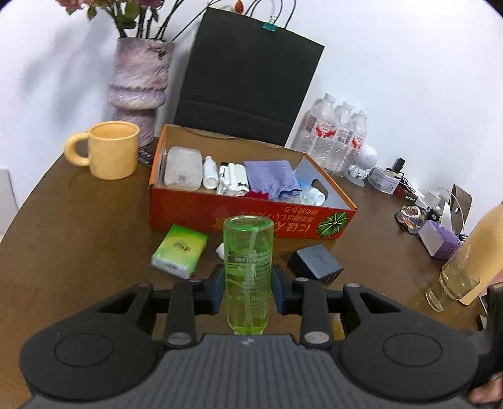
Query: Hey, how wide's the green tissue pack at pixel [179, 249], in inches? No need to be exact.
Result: Approx. 2 inches
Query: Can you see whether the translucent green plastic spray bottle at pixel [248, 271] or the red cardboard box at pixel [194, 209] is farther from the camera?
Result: The red cardboard box
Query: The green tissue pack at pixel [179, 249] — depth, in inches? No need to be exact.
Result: Approx. 10 inches
